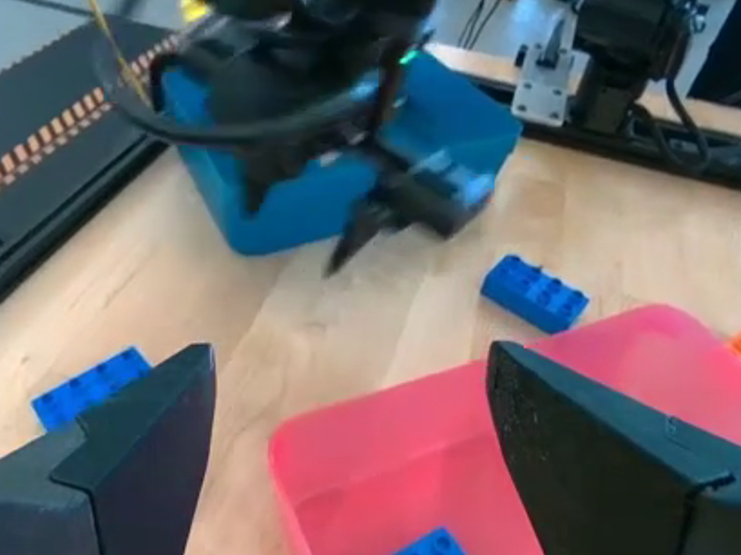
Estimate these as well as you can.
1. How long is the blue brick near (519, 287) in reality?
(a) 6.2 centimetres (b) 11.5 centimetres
(a) 6.2 centimetres
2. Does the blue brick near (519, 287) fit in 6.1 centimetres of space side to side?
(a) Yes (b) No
(a) Yes
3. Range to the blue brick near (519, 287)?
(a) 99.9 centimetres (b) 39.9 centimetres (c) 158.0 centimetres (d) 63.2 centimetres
(b) 39.9 centimetres
